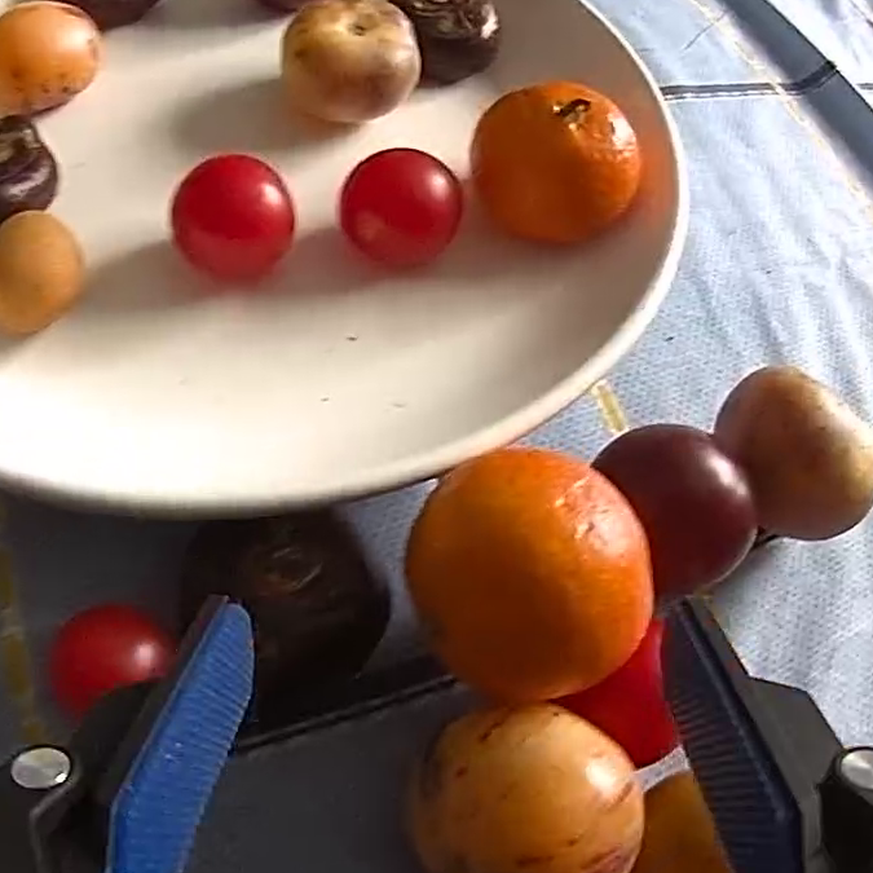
Which is the narrower of the two in the real world, the cherry tomato at (397,207) or the orange at (527,552)?
1: the orange 2: the cherry tomato
Answer: 2
If the robot picked up the cherry tomato at (397,207) and carried it to the orange at (527,552), would that object end up farther from the camera or closer to it than where it started?
1: farther 2: closer
Answer: 2
Where is the white plate at (175,395) relative to the tan fruit at (527,808) in the image, left or right?
1: right 2: left
Answer: 2
For a robot that picked up the cherry tomato at (397,207), which way would it carry it to reach the white plate at (175,395), left or right in the frame?
1: left 2: right
Answer: 1
Would a person carrying the white plate at (175,395) over to the orange at (527,552) have to move it toward the right or the left side of the photo?
1: right 2: left
Answer: 1
does moving the tan fruit at (527,808) to the cherry tomato at (397,207) mean bringing it closer to the camera or farther from the camera?
1: farther 2: closer
Answer: 1
In the displayed image, does the tan fruit at (527,808) lie down or up relative to the white plate at (175,395)?
1: down 2: up
Answer: 1
